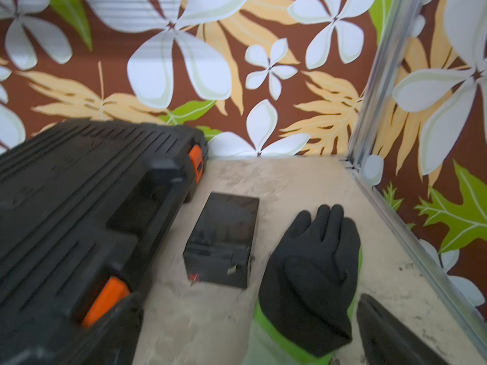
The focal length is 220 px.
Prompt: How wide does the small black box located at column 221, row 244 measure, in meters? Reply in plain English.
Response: The breadth of the small black box located at column 221, row 244 is about 0.068 meters.

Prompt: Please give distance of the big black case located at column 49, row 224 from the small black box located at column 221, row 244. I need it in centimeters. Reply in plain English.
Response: The 3D distance between the big black case located at column 49, row 224 and the small black box located at column 221, row 244 comes to 16.9 centimeters.

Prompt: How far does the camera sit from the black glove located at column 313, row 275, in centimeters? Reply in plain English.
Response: The z-distance from the camera to the black glove located at column 313, row 275 is 23.8 centimeters.

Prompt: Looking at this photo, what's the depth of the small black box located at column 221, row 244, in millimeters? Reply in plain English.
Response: Along the camera's viewing axis, the small black box located at column 221, row 244 is 237 millimeters out.

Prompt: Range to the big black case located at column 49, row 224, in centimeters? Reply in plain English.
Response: The z-distance from the camera to the big black case located at column 49, row 224 is 21.7 centimeters.

